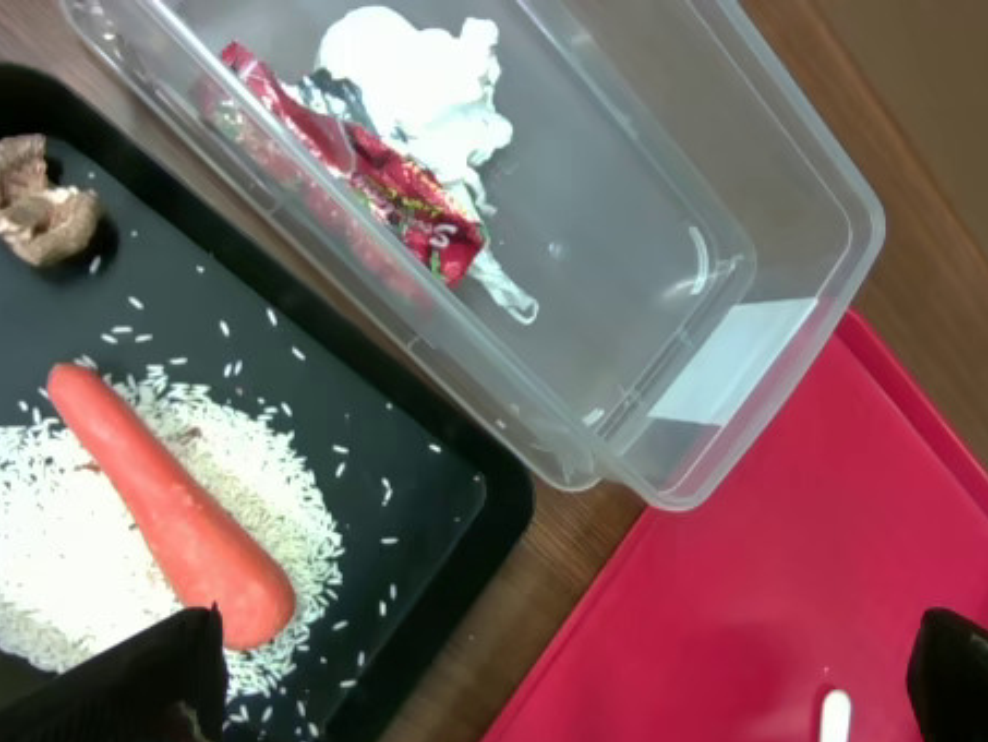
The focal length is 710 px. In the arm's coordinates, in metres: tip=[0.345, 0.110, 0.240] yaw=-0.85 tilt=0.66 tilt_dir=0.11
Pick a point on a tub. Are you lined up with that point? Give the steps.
Tub: at (790, 241)
Spot straight below the gripper: (346, 500)
Error right in the picture: about 0.214 m
Error up in the picture: about 0.136 m
Picture right, in the arm's axes = (cos(yaw), sin(yaw)) = (cos(-0.85), sin(-0.85)) = (0.660, -0.751)
Picture up, in the arm's axes = (-sin(yaw), cos(yaw)) = (0.751, 0.660)
Move = error right * picture right + error up * picture up = 0.214 * (0.660, -0.751) + 0.136 * (0.751, 0.660) = (0.243, -0.071) m
Target = tip + move = (0.345, 0.110) + (0.243, -0.071) = (0.588, 0.039) m
Distance to move = sqrt(0.243^2 + (-0.071)^2) = 0.253 m
Lined up (within 0.02 m)? 0.253 >= 0.02, so no
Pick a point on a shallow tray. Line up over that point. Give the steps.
Shallow tray: at (179, 241)
Spot straight below the gripper: (346, 500)
Error right in the picture: about -0.072 m
Error up in the picture: about 0.111 m
Picture right, in the arm's axes = (cos(yaw), sin(yaw)) = (cos(-0.85), sin(-0.85)) = (0.660, -0.751)
Picture up, in the arm's axes = (-sin(yaw), cos(yaw)) = (0.751, 0.660)
Move = error right * picture right + error up * picture up = -0.072 * (0.660, -0.751) + 0.111 * (0.751, 0.660) = (0.036, 0.127) m
Target = tip + move = (0.345, 0.110) + (0.036, 0.127) = (0.381, 0.237) m
Distance to move = sqrt(0.036^2 + 0.127^2) = 0.132 m
Lined up before the move (within 0.02 m)? 0.132 >= 0.02, so no
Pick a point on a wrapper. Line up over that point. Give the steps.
Wrapper: at (387, 186)
Spot straight below the gripper: (346, 500)
Error right in the picture: about 0.008 m
Error up in the picture: about 0.136 m
Picture right, in the arm's axes = (cos(yaw), sin(yaw)) = (cos(-0.85), sin(-0.85)) = (0.660, -0.751)
Picture up, in the arm's axes = (-sin(yaw), cos(yaw)) = (0.751, 0.660)
Move = error right * picture right + error up * picture up = 0.008 * (0.660, -0.751) + 0.136 * (0.751, 0.660) = (0.107, 0.084) m
Target = tip + move = (0.345, 0.110) + (0.107, 0.084) = (0.452, 0.194) m
Distance to move = sqrt(0.107^2 + 0.084^2) = 0.136 m
Lined up before the move (within 0.02 m)? 0.136 >= 0.02, so no
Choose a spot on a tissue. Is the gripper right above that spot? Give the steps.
Tissue: at (408, 53)
Spot straight below the gripper: (346, 500)
Error right in the picture: about 0.015 m
Error up in the picture: about 0.199 m
Picture right, in the arm's axes = (cos(yaw), sin(yaw)) = (cos(-0.85), sin(-0.85)) = (0.660, -0.751)
Picture up, in the arm's axes = (-sin(yaw), cos(yaw)) = (0.751, 0.660)
Move = error right * picture right + error up * picture up = 0.015 * (0.660, -0.751) + 0.199 * (0.751, 0.660) = (0.159, 0.120) m
Target = tip + move = (0.345, 0.110) + (0.159, 0.120) = (0.504, 0.230) m
Distance to move = sqrt(0.159^2 + 0.120^2) = 0.199 m
Lined up (within 0.02 m)? 0.199 >= 0.02, so no
